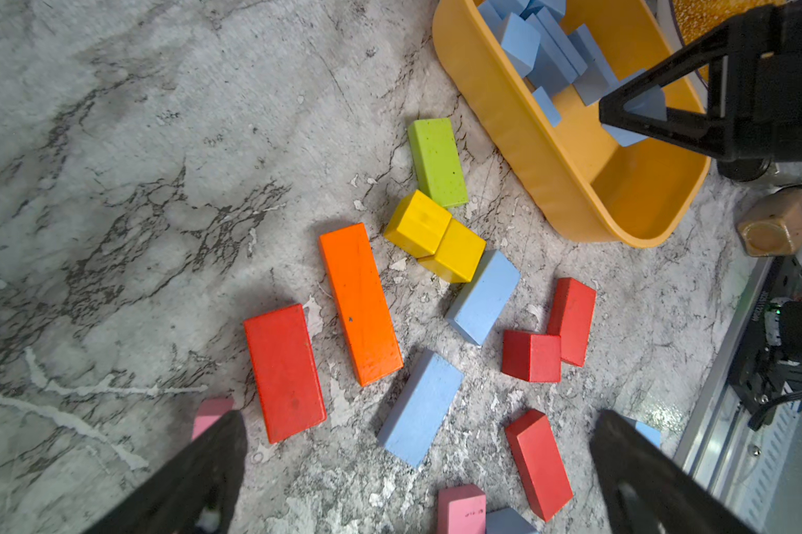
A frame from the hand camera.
Query: In the robot's view, is the small blue block near (421, 408) wider than 7 cm?
Result: No.
Query: Would a person carrying the yellow bin near (550, 155) over to the small blue block near (421, 408) have to move it toward the right or the left side of the photo?
Result: Left.
Query: With the green brick near (431, 135) as the fixed target, is the small blue block near (421, 408) moved down or up in the image?
Result: Up.
Query: Going from the yellow bin near (550, 155) to the yellow cube near (456, 257), what are the camera-frame left/right, up/down and forward/back distances? Answer in centimetres.
Result: 6.4 cm left, 6.3 cm down, 1.3 cm back.
